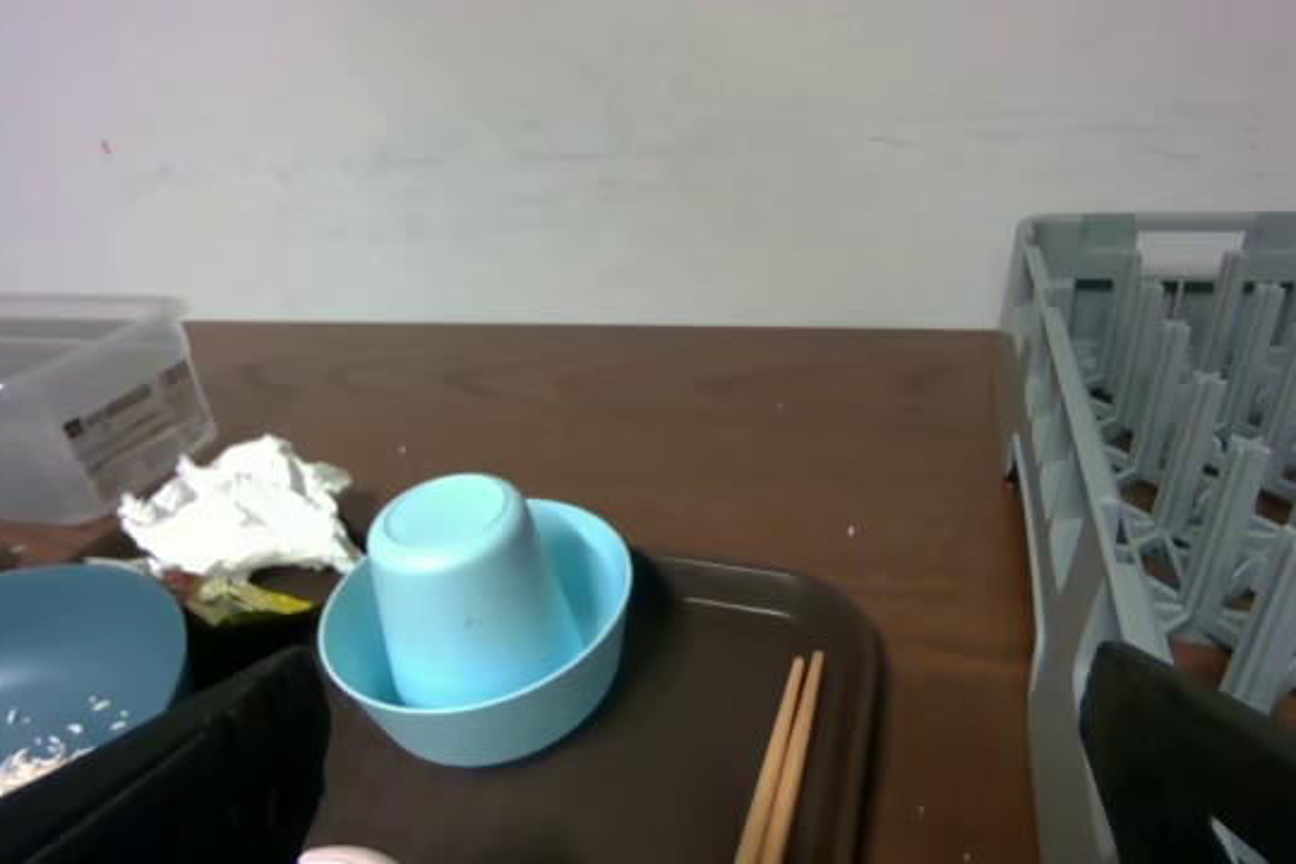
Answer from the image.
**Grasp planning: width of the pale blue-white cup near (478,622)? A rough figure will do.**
6cm

